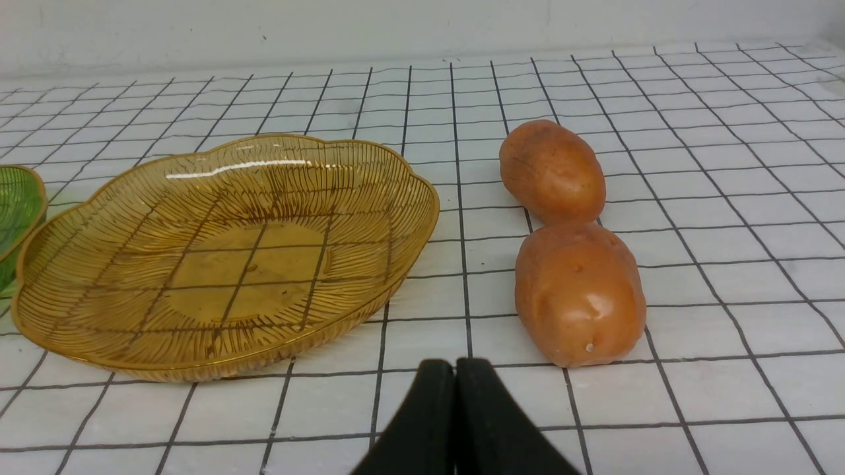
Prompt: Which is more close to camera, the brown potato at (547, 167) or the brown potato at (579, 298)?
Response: The brown potato at (579, 298), it seems.

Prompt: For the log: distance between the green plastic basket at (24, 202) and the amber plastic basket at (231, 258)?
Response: About 17.8 cm apart.

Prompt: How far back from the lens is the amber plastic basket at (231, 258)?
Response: About 41.5 cm.

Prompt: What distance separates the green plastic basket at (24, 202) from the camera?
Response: About 45.2 cm from the camera.

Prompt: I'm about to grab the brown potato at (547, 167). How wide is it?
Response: Somewhere near 5.8 cm.

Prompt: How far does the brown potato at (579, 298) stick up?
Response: I'd say 6.0 cm.

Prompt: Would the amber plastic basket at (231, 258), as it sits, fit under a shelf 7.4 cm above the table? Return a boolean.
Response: True

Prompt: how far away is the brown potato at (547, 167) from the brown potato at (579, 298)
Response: Somewhere around 13.1 cm.

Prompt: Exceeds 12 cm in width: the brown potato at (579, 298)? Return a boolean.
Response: False

